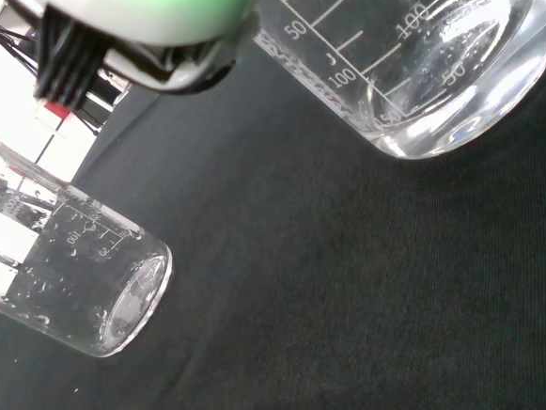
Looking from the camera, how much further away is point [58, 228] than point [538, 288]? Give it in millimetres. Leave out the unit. 131
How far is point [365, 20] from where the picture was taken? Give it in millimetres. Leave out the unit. 133
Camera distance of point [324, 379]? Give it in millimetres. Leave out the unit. 146
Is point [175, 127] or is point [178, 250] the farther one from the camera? point [175, 127]
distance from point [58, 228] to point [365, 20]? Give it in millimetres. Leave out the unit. 167
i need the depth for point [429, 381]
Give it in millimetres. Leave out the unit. 121
